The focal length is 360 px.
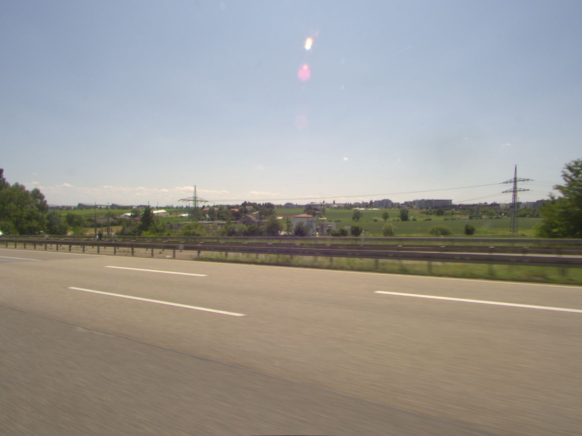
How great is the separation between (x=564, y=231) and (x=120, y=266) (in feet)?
99.7

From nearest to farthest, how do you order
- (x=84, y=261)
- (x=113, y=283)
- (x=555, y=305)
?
(x=555, y=305) < (x=113, y=283) < (x=84, y=261)

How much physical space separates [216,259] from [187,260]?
5.37 ft

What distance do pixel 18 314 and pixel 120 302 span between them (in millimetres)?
1707

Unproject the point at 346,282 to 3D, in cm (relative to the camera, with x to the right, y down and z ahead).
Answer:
(165, 188, 1070)

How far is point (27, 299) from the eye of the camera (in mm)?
7673

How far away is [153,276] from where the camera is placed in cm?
1183

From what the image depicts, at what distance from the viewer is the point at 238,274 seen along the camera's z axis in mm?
12392

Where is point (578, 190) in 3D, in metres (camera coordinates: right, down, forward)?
(21.04, -1.93, 26.18)

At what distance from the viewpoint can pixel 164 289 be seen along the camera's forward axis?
30.0ft

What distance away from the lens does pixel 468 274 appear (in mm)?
12017

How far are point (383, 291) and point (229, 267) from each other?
25.5ft

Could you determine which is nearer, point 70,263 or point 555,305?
point 555,305

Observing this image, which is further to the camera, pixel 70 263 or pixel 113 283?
pixel 70 263

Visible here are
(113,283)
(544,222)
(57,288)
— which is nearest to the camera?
(57,288)

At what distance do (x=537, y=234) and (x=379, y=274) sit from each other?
963 inches

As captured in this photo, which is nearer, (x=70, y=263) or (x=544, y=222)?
(x=70, y=263)

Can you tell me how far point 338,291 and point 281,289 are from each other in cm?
151

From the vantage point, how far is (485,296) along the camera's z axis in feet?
27.9

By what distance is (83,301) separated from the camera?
746 centimetres

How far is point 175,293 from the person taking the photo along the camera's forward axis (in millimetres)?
8540

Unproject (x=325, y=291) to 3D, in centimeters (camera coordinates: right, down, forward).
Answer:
(86, 180, 899)

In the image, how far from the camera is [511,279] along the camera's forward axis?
1120 centimetres
